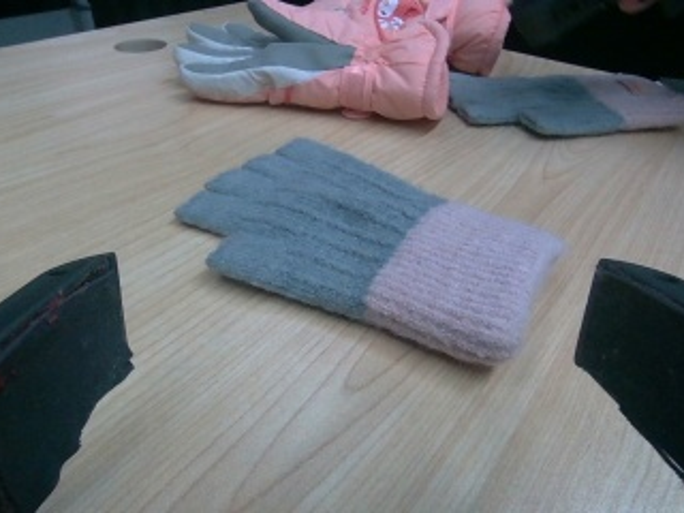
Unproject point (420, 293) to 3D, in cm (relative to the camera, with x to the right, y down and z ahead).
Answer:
(2.7, 1.3, 16.6)

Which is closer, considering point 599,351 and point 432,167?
point 599,351

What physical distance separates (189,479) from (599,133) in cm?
32.7

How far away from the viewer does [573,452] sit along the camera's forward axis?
141 mm

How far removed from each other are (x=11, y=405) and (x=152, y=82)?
35.7 cm

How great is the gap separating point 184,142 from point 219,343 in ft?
0.543

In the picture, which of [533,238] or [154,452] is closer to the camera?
[154,452]

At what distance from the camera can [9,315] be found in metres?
0.063

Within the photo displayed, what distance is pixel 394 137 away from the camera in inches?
11.94

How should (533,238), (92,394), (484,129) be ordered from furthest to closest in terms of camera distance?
(484,129) → (533,238) → (92,394)

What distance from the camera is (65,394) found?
2.73 inches

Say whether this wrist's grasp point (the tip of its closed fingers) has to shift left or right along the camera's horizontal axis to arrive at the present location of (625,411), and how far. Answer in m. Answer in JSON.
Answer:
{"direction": "right", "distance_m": 0.047}

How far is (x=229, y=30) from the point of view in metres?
0.377

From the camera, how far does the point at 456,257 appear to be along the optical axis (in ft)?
0.581

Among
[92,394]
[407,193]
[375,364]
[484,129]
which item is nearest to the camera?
[92,394]

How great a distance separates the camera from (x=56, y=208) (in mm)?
217

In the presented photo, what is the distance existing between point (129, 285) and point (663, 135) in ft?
1.165

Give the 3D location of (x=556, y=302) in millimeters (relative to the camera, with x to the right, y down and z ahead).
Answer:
(85, 18, 191)

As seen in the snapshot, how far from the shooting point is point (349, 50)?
31.5cm

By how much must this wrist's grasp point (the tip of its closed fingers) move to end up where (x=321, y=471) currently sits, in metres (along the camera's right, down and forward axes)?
(-0.007, 0.052, 0.015)

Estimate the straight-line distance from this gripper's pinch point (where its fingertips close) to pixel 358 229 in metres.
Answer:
0.089

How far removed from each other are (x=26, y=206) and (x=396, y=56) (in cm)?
23.2

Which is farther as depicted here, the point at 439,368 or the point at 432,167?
the point at 432,167

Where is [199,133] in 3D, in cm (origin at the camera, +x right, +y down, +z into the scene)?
(-9.1, -7.9, 29.0)

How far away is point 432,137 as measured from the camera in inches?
12.08

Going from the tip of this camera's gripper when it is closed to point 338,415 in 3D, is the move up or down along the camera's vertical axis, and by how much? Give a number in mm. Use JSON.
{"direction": "down", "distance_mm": 41}

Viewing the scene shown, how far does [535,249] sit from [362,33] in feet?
0.933
